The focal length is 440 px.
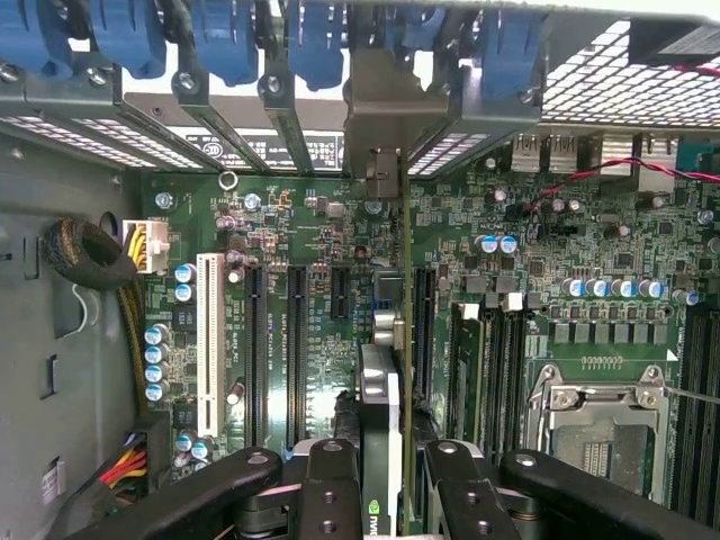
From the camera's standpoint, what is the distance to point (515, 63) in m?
0.095

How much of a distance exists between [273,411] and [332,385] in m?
0.032

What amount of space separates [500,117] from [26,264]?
15.2cm

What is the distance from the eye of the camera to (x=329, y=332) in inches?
8.62

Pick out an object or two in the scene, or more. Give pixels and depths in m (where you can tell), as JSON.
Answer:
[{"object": "motherboard", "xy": [326, 236], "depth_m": 0.215}, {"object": "gpu", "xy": [381, 371]}, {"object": "blue slot latches", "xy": [225, 44], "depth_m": 0.090}, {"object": "CPU socket", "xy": [596, 429], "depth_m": 0.228}]

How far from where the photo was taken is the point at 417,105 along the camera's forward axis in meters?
0.108

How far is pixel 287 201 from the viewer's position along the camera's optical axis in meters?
0.213

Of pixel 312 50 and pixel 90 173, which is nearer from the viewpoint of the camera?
pixel 312 50

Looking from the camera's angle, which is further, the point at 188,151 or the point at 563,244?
the point at 563,244

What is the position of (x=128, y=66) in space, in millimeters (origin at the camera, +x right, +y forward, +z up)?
(-50, 95, 45)

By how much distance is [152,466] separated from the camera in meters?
0.197

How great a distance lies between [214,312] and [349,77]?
5.27 inches

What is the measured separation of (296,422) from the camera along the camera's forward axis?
221mm

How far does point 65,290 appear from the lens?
164 mm

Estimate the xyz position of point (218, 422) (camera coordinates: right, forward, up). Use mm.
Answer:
(-66, 207, -69)

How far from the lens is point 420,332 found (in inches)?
8.58

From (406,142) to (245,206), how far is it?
0.336ft
